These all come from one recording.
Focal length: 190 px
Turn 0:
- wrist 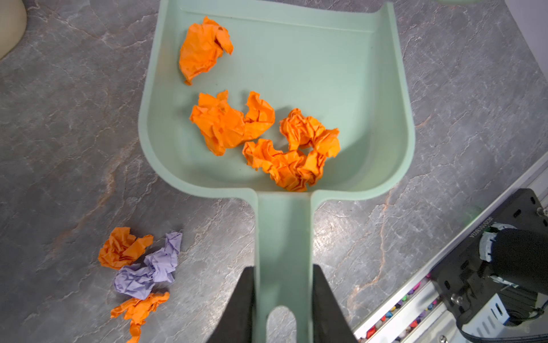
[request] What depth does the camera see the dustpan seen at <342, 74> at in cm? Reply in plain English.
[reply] The dustpan seen at <342, 74> sits about 13 cm away.
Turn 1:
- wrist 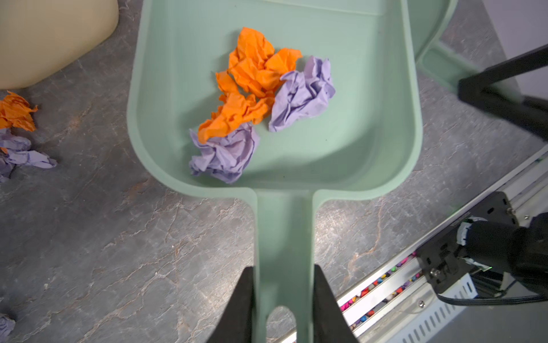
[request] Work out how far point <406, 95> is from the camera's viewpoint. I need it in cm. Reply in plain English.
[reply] 11 cm, roughly.
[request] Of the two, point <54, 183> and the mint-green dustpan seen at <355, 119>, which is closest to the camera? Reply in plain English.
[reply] The nearer one is the mint-green dustpan seen at <355, 119>.
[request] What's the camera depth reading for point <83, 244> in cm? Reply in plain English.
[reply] The depth is 22 cm.
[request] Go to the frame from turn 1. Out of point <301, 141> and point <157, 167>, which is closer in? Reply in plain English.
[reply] Should be point <157, 167>.
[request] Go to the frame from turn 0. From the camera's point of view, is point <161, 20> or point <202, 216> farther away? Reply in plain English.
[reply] Point <202, 216> is the more distant one.
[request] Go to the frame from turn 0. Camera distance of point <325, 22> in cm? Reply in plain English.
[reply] It's roughly 13 cm from the lens.
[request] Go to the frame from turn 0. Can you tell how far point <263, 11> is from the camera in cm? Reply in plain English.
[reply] I'd say 13 cm.
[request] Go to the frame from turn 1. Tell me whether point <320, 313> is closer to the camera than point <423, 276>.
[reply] yes
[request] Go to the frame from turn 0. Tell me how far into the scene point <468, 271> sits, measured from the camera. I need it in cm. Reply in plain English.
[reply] The camera is 25 cm from point <468, 271>.
